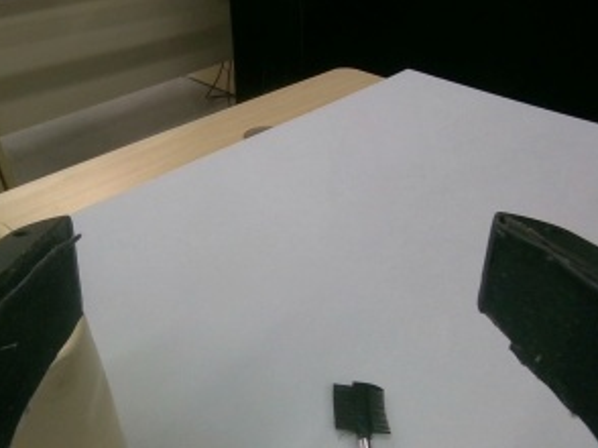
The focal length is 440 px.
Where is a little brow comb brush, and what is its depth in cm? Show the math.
Location: (361, 404)
Edge pixels: (336, 418), (383, 412)
Size in the image = √((383 - 336)² + (418 - 412)²) = 47 px
Physical size ≈ 2.3 cm
Distance from the camera = focal length · physical size / size in the image = 440 · 2.3 / 47 = 21.5 cm
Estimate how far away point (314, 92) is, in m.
0.577
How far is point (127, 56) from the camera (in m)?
1.539
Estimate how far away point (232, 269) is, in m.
0.291
